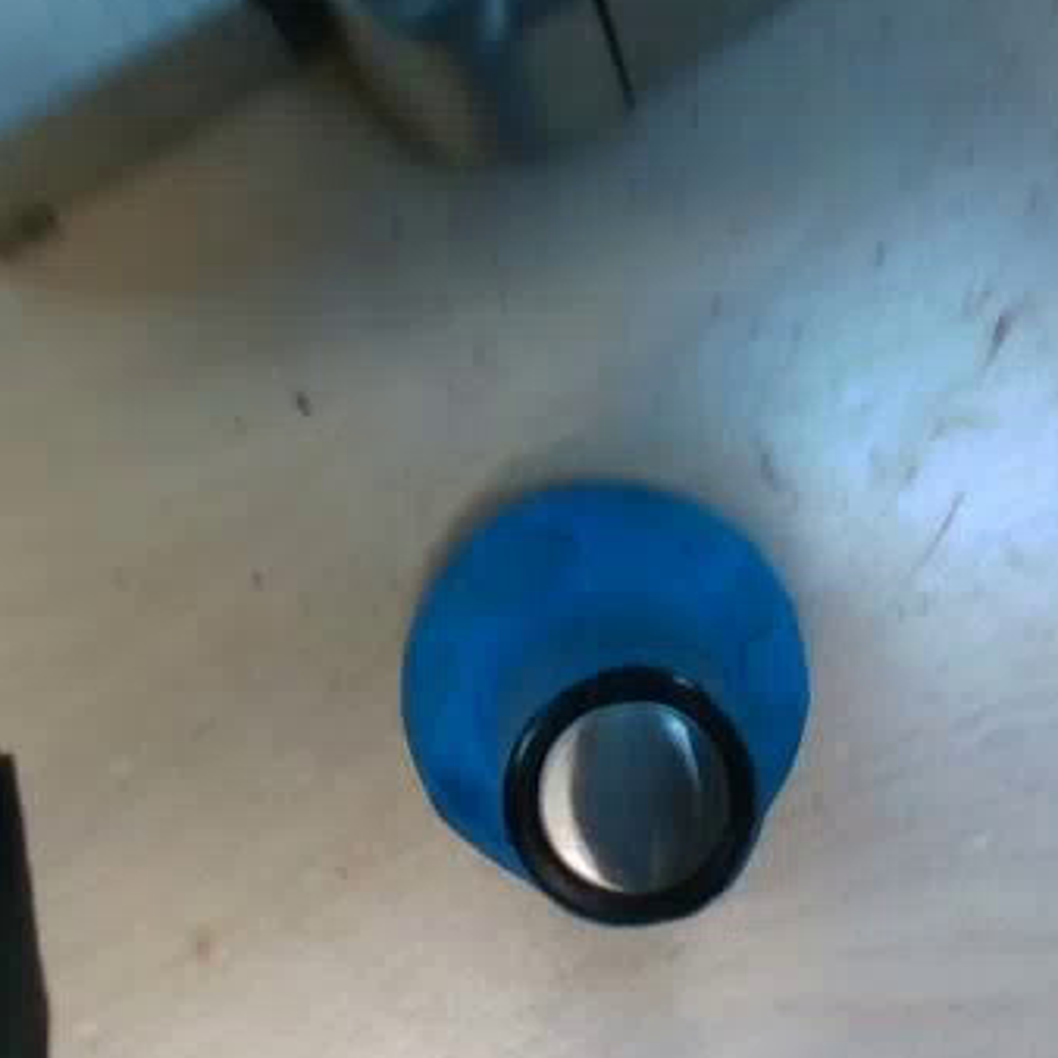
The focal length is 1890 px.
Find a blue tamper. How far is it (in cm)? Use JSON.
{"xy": [605, 690], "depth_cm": 18.1}
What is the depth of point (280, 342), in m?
0.247
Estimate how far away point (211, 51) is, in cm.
20.4
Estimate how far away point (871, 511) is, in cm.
25.1
